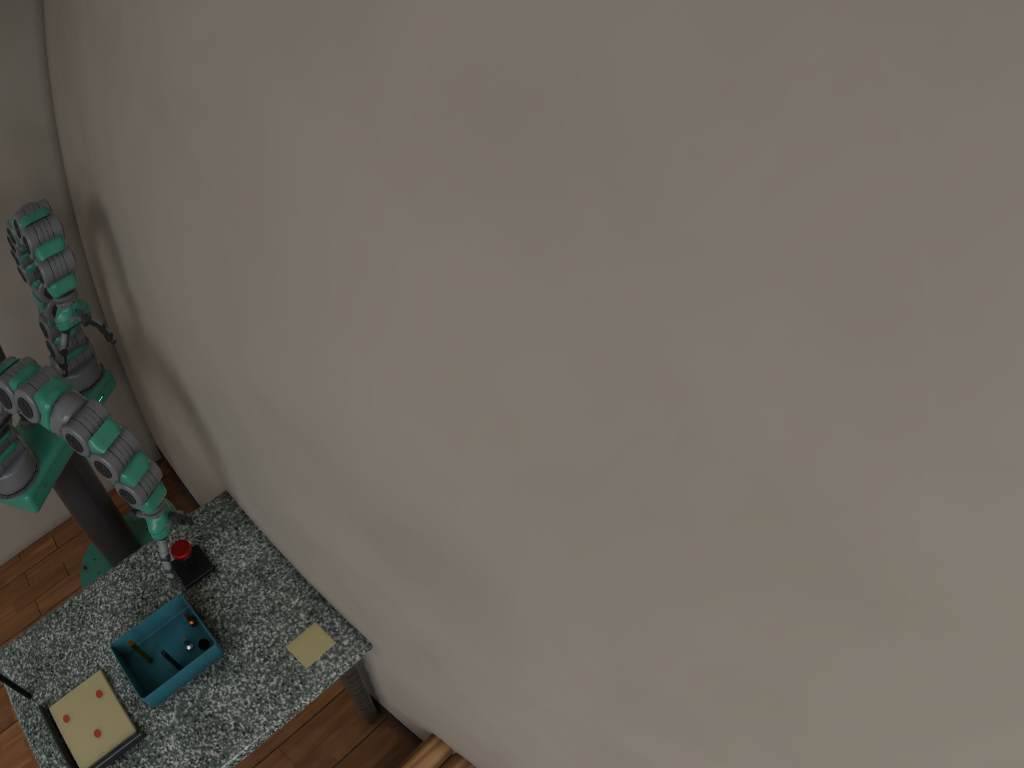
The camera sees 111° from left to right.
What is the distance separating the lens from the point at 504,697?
67.0 centimetres

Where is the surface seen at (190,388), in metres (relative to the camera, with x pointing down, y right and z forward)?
(0.010, -0.690, 0.994)

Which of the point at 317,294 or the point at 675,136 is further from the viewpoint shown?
the point at 317,294

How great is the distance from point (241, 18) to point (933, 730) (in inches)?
30.97

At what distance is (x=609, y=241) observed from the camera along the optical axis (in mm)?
250

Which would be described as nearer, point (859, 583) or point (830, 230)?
point (830, 230)

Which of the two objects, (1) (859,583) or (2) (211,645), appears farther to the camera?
(2) (211,645)

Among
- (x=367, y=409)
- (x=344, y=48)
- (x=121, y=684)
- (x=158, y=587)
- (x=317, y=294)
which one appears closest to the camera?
(x=344, y=48)

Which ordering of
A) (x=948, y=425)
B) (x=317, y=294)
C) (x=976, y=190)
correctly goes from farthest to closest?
(x=317, y=294) > (x=948, y=425) > (x=976, y=190)

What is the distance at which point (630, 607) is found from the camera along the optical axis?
1.245ft

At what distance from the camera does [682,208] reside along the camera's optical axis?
21.8 centimetres

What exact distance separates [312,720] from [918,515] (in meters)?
1.875

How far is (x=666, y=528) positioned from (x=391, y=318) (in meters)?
0.248

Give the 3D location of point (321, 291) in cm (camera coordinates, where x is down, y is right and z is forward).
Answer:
(-8.2, -16.8, 44.3)

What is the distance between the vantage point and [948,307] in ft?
0.524

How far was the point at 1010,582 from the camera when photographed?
6.86 inches

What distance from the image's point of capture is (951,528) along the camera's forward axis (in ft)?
0.628

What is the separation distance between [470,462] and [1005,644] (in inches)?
15.94

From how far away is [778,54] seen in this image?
0.159 metres

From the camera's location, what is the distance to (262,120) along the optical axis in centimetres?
38.5

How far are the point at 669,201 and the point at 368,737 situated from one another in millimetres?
1846

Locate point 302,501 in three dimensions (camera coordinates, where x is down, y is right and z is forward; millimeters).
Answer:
(188, -335, 788)

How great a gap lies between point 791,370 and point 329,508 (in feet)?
2.140
